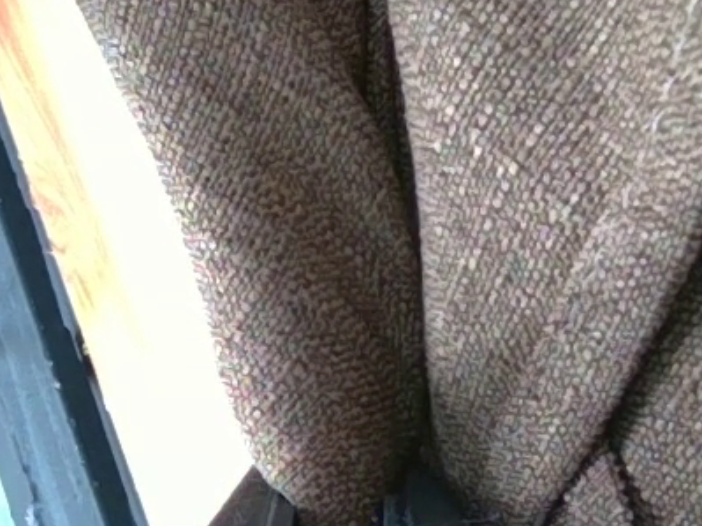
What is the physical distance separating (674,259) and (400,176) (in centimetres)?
4.1

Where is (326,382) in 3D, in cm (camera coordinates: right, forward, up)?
(-0.3, 12.5, -1.3)

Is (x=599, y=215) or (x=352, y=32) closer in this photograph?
(x=599, y=215)

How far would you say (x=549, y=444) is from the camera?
0.116 m

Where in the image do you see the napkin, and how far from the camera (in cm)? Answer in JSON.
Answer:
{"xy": [343, 514], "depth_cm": 12.6}

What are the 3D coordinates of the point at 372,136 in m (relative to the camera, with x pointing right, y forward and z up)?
(0.002, 0.128, 0.014)

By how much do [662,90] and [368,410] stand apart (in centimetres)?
5.0

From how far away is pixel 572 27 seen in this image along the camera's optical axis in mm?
106

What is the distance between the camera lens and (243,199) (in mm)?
123

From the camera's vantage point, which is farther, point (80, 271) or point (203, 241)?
point (80, 271)

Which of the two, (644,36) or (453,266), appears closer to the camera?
(644,36)

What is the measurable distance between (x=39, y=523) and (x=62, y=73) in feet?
0.586

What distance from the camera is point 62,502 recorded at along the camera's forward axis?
366 mm

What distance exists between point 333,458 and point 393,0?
5.0 cm

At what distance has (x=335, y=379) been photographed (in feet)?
0.410

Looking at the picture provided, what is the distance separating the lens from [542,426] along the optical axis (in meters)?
0.116

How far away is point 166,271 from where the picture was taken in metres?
0.236

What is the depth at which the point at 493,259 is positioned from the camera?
116mm
